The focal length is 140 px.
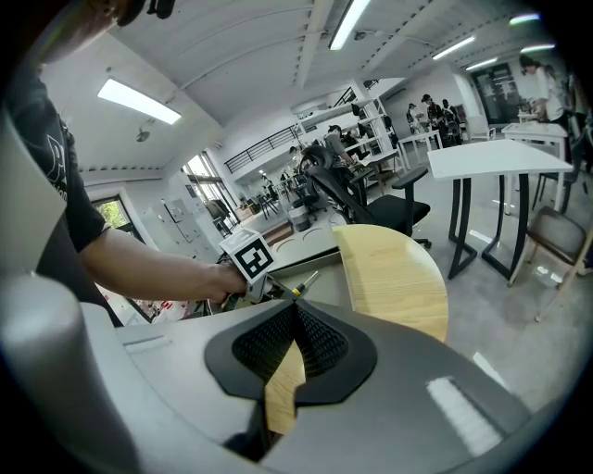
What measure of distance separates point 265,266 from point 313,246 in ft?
0.676

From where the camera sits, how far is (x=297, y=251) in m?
0.438

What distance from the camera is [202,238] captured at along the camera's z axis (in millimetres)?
2703

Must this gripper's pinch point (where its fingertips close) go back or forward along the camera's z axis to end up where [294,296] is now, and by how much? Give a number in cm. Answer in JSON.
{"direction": "forward", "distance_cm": 19.3}

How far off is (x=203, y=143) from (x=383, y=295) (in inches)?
150.32

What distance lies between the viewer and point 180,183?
2.945 m

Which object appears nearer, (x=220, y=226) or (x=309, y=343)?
(x=309, y=343)

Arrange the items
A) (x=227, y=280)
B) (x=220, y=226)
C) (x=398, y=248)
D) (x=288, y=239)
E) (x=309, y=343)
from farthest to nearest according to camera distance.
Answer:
1. (x=220, y=226)
2. (x=288, y=239)
3. (x=398, y=248)
4. (x=227, y=280)
5. (x=309, y=343)

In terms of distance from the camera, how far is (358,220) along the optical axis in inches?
33.23

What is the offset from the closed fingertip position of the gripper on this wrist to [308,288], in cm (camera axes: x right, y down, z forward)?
(3.0, 9.1, 23.4)

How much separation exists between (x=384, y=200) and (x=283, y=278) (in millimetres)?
1114

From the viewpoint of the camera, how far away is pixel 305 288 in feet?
1.132

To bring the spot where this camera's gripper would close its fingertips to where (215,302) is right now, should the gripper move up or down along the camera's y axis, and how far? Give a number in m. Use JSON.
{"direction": "down", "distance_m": 0.077}

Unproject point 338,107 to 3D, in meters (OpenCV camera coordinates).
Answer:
(0.758, -2.380, 2.106)

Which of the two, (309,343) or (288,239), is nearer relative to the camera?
(309,343)

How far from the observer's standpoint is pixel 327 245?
382 millimetres

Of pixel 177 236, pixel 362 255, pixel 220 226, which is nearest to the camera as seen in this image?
pixel 362 255

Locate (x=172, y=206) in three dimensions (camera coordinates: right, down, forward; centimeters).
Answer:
(-248.3, -49.3, 218.4)

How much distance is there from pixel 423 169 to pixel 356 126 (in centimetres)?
265.5

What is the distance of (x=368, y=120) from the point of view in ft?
8.039

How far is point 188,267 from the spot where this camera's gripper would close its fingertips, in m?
0.201

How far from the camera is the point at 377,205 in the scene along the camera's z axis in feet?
3.548

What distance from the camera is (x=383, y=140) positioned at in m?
2.765

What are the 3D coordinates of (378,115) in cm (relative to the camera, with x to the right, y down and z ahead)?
(183.6, -270.3, 241.3)

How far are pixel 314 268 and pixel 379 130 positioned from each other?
3.946 m

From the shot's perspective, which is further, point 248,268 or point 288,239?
point 288,239

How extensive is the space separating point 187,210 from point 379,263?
11.751 ft
